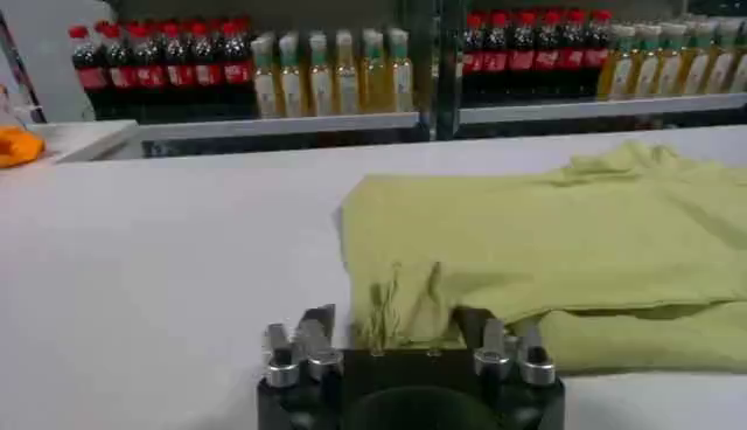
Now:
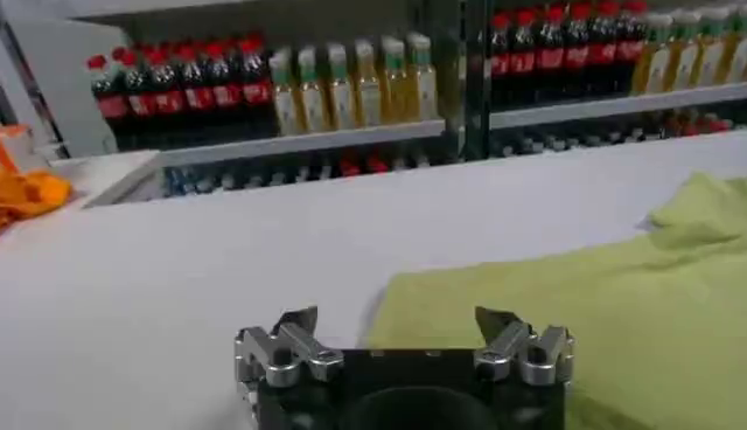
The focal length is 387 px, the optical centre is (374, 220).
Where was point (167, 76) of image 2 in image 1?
[149, 51]
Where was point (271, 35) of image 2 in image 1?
[259, 22]
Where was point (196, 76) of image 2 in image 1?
[178, 53]
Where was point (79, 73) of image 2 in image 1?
[61, 41]
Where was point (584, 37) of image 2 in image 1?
[553, 42]
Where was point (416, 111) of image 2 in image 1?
[391, 102]
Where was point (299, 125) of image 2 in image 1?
[278, 108]
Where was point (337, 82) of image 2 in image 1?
[317, 68]
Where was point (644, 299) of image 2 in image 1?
[545, 248]
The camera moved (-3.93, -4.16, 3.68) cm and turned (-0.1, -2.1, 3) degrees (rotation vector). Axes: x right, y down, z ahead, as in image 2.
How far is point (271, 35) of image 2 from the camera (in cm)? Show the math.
In image 1: (259, 22)
Lens distortion: small
With the camera's turn undone = (259, 22) rotated by (0.1, 2.1, -3) degrees = (264, 29)
Shift in x = 264 - 271 = -7 px, too small to triangulate
Depth by eye ≈ 118.2 cm
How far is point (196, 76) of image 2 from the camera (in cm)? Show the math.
In image 1: (178, 53)
Lens distortion: small
With the camera's turn undone = (178, 53) rotated by (0.1, 2.1, -3) degrees = (187, 65)
Shift in y = 65 - 76 = -11 px
Pixels from centre = 65 - 220 = -155 px
Depth = (focal length · move down - pixels from centre · move ahead) / shift = (387 · (-4.16) - (-155) · 3.68) / (-11) = (-1609.92 - (-570.4)) / (-11) = -1039.52 / (-11) = 94.5 cm
